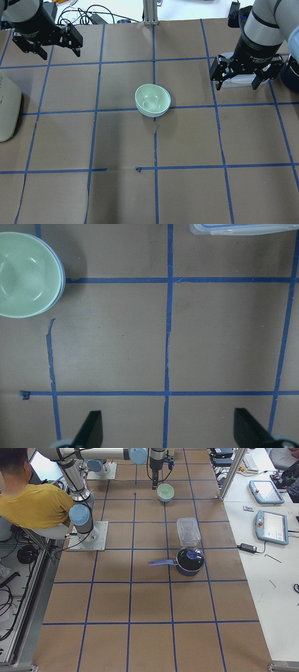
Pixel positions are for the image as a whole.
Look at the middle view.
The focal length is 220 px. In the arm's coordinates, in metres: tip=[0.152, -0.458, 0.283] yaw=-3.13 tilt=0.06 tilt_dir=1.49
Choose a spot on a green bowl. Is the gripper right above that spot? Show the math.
Green bowl: pixel (26, 275)
Where the gripper would land: (157, 340)
Offset right in the image ≈ -0.244 m
Offset up in the image ≈ 0.134 m
Image right, in the arm's axes = (cos(yaw), sin(yaw)) = (cos(-3.13), sin(-3.13)) = (-1.000, -0.012)
Image up, in the arm's axes = (-sin(yaw), cos(yaw)) = (0.012, -1.000)
Move = offset right × image right + offset up × image up = -0.244 × (-1.000, -0.012) + 0.134 × (0.012, -1.000) = (0.246, -0.131) m
New position = tip + move = (0.152, -0.458) + (0.246, -0.131) = (0.398, -0.589) m
Distance to move = √(0.246² + (-0.131)²) = 0.279 m
Lined up (within 0.02 m)? 0.279 ≥ 0.02, so no
